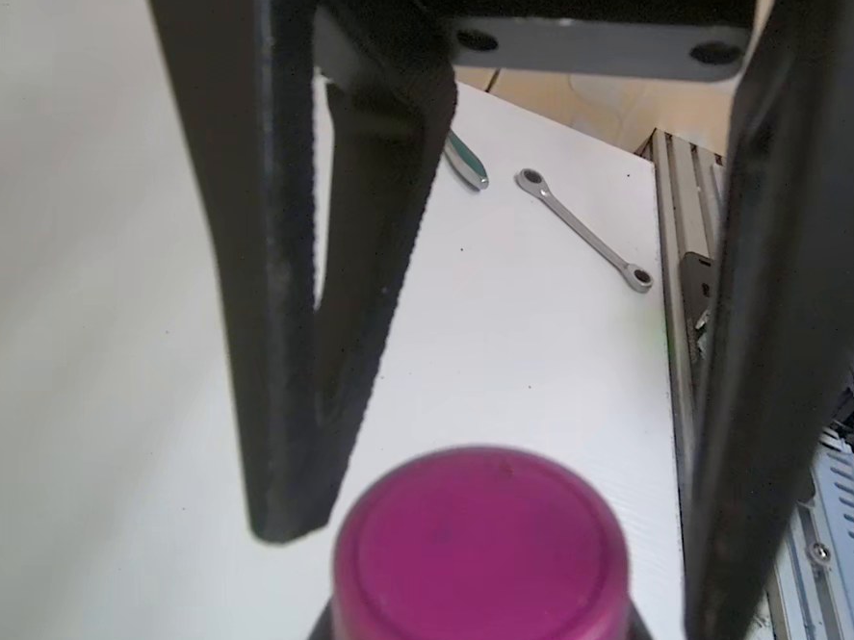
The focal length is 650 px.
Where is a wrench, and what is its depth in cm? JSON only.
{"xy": [530, 181], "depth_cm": 53.3}
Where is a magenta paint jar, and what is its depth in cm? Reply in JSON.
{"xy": [479, 606], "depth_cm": 6.7}
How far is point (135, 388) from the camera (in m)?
0.296
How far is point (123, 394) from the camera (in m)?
0.293
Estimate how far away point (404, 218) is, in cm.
11.7
